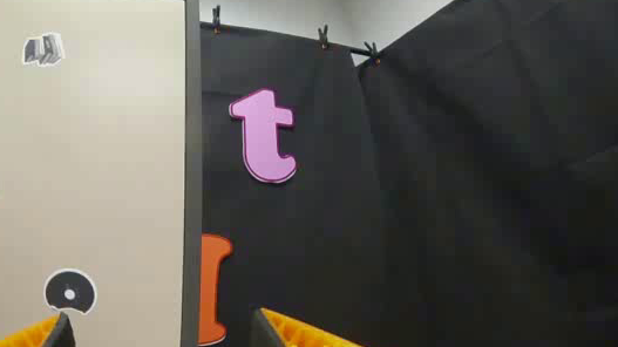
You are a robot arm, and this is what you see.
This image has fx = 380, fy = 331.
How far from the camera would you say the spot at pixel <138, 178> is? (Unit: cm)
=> Approx. 31.2 cm.
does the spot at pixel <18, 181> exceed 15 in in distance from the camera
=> No.
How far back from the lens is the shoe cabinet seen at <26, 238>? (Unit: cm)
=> Approx. 25.0 cm.
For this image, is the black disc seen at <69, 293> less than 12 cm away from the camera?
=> No.
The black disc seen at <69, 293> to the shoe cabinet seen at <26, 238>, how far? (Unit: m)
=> Approx. 0.066 m.
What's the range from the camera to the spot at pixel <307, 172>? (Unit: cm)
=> Approx. 105.9 cm.
